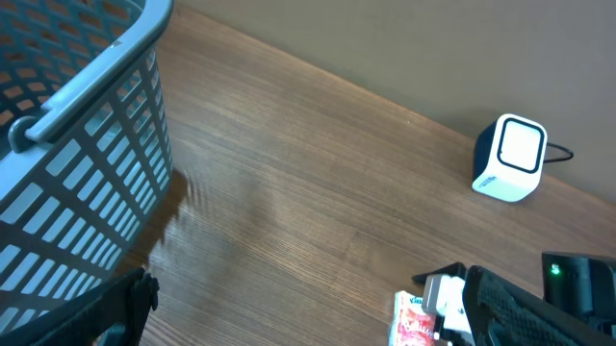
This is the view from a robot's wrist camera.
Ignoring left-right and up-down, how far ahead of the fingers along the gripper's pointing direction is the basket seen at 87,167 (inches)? 5.6 inches
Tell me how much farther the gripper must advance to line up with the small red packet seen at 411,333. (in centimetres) 18.8 centimetres
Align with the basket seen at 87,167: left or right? left
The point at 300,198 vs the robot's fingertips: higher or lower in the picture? higher
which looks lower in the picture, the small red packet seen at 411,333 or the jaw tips the small red packet seen at 411,333
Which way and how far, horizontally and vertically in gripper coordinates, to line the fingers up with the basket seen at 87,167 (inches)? left by 6.6 inches / down by 1.1 inches
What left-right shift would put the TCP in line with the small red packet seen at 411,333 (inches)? right by 5.1 inches
